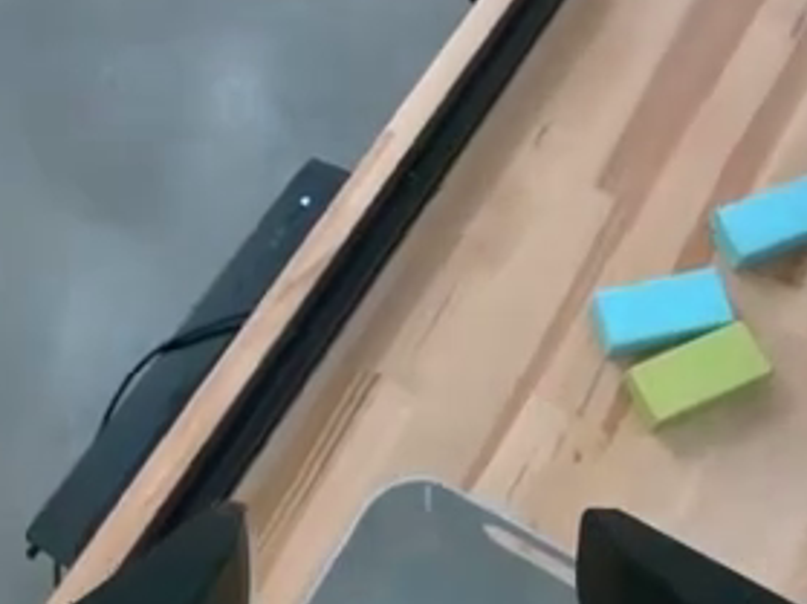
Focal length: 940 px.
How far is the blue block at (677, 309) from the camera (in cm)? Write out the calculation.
True span ≈ 6.2 cm
Opposite edges: (600, 327), (727, 299)
Span in pixels = √((727 − 600)² + (327 − 299)²) = 130 px
Distance = focal length × true span / span in pixels = 940 × 6.2 / 130 = 44.8 cm
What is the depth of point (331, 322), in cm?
46.8
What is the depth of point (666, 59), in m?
0.517
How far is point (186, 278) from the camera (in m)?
1.474
